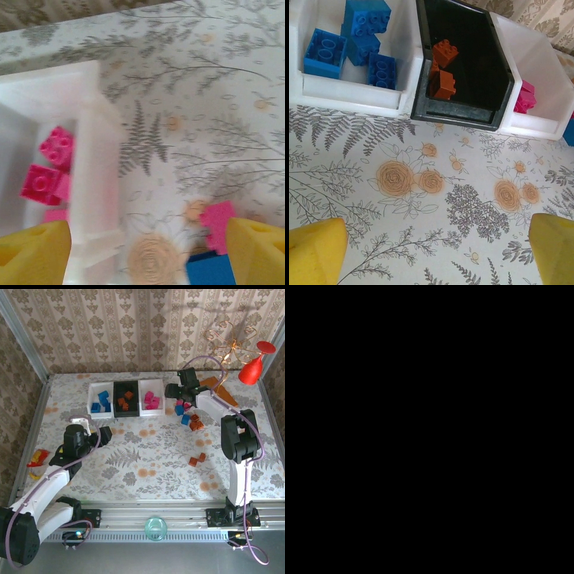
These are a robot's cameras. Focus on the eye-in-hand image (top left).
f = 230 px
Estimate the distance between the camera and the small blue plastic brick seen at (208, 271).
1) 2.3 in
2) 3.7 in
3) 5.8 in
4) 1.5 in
3

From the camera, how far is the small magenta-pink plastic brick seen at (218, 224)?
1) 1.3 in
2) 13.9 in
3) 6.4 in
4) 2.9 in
3

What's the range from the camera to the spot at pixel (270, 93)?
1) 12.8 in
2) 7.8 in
2

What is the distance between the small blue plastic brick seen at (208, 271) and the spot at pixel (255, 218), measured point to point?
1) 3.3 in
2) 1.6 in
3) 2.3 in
3

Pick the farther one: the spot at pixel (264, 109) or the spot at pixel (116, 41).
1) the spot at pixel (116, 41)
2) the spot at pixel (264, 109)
1

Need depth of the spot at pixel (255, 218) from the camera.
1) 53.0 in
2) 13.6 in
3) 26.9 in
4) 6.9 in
4

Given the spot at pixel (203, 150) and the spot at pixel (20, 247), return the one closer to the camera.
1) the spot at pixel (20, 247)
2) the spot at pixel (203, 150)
1

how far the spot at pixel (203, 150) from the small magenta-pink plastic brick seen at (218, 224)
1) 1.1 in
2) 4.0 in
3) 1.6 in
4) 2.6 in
4

